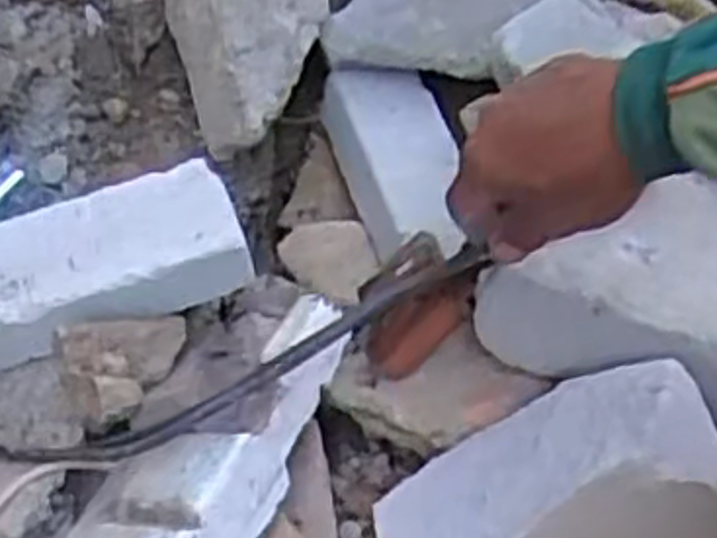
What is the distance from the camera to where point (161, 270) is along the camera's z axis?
2.317 feet

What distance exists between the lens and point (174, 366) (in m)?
0.73

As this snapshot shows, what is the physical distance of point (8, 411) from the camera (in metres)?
0.71

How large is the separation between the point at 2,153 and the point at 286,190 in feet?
0.72

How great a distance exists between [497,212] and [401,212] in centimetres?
22.6

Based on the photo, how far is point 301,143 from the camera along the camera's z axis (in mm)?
928

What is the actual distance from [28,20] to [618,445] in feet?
1.74

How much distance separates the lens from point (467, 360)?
2.493 ft

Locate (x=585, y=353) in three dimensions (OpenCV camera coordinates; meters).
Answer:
(0.132, 0.049, 0.718)

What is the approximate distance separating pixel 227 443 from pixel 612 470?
0.671ft

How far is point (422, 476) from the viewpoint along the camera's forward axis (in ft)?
2.36

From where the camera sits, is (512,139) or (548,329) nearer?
(512,139)

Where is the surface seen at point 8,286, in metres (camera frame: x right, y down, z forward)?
(-0.209, 0.010, 0.704)

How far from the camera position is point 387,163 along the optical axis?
0.85 metres

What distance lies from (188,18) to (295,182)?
16.0 cm

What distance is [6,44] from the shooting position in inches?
33.81

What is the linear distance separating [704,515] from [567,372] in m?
0.13

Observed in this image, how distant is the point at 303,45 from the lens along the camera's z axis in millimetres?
844

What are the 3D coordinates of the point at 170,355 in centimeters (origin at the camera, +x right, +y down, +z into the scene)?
(-11.5, 5.2, 72.5)
